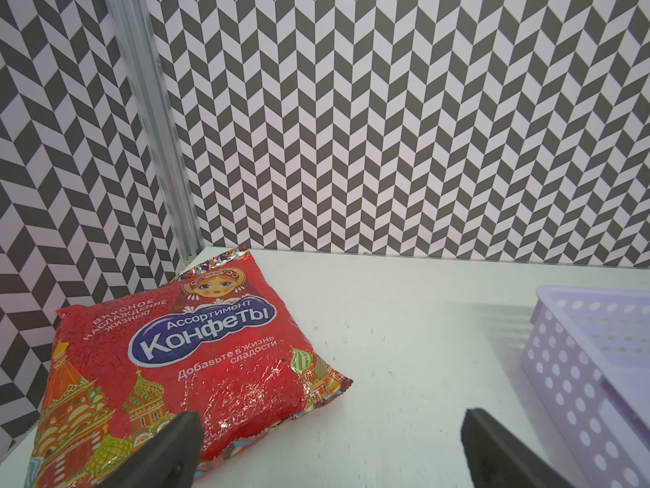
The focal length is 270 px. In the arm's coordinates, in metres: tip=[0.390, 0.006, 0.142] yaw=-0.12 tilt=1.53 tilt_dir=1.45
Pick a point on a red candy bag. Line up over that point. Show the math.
Red candy bag: at (192, 354)
Going straight down, the gripper lands: below the picture
Offset right in the picture ≈ -0.109 m
Offset up in the picture ≈ 0.110 m
Picture right, in the arm's axes = (cos(yaw), sin(yaw)) = (cos(-0.12), sin(-0.12)) = (0.993, -0.120)
Picture up, in the arm's axes = (-sin(yaw), cos(yaw)) = (0.120, 0.993)
Move = offset right × picture right + offset up × picture up = -0.109 × (0.993, -0.120) + 0.110 × (0.120, 0.993) = (-0.095, 0.122) m
Target = tip + move = (0.390, 0.006) + (-0.095, 0.122) = (0.295, 0.128) m
Length of the move = √((-0.095)² + 0.122²) = 0.155 m
Lined up already (within 0.02 m)? 0.155 ≥ 0.02, so no
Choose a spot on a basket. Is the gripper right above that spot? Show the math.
Basket: at (581, 380)
Going straight down, the gripper lands: below the picture
Offset right in the picture ≈ 0.187 m
Offset up in the picture ≈ 0.074 m
Picture right, in the arm's axes = (cos(yaw), sin(yaw)) = (cos(-0.12), sin(-0.12)) = (0.993, -0.120)
Picture up, in the arm's axes = (-sin(yaw), cos(yaw)) = (0.120, 0.993)
Move = offset right × picture right + offset up × picture up = 0.187 × (0.993, -0.120) + 0.074 × (0.120, 0.993) = (0.195, 0.051) m
Target = tip + move = (0.390, 0.006) + (0.195, 0.051) = (0.585, 0.057) m
Length of the move = √(0.195² + 0.051²) = 0.202 m
Lined up (within 0.02 m)? 0.202 ≥ 0.02, so no
